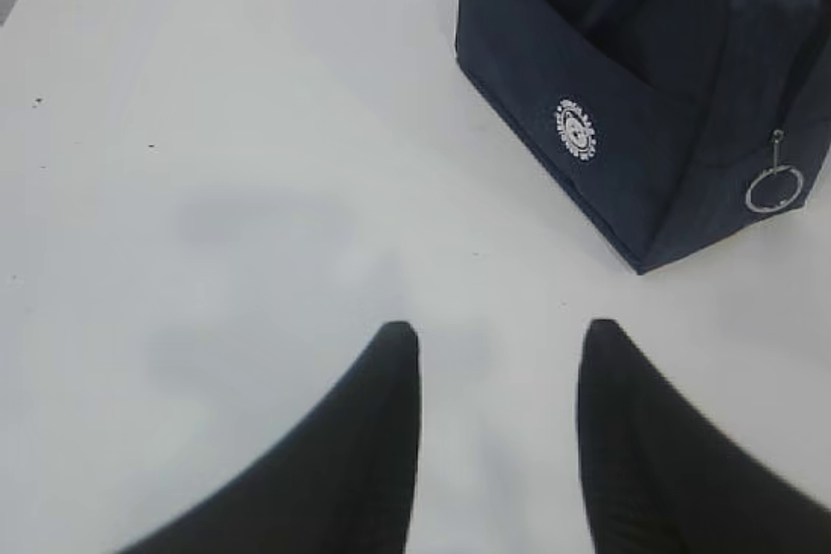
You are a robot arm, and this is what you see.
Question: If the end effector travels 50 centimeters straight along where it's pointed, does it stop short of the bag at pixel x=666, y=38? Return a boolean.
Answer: False

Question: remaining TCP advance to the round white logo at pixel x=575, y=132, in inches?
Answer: Measured along the approach axis, the fingertips are short of the round white logo at pixel x=575, y=132 by 10.7 inches.

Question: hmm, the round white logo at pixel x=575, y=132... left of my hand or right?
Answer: Compared with the jaws, the round white logo at pixel x=575, y=132 is off to the right.

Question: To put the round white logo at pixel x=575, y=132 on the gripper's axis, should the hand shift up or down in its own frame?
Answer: To aim directly at the round white logo at pixel x=575, y=132, the end effector must shift, in its own frame, down.

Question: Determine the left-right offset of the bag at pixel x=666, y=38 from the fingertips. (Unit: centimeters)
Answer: The sideways correction needed to align the end effector with the bag at pixel x=666, y=38 is 7.2 centimeters right.

